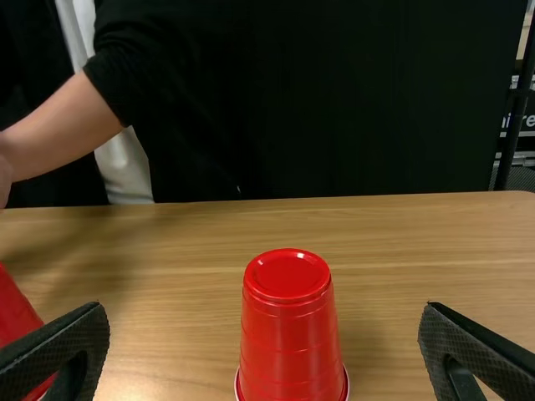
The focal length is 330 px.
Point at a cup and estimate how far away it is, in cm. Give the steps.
Position in the image: (290, 358)
Opposite edges: (242, 324), (337, 324)
Span in pixels = 337 − 242 = 95 px
Physical span ≈ 6.9 cm
Depth = focal length × physical span / span in pixels = 330 × 6.9 / 95 = 24.0 cm
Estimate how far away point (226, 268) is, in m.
0.439
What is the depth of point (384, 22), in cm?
55.1
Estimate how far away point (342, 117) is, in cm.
61.3
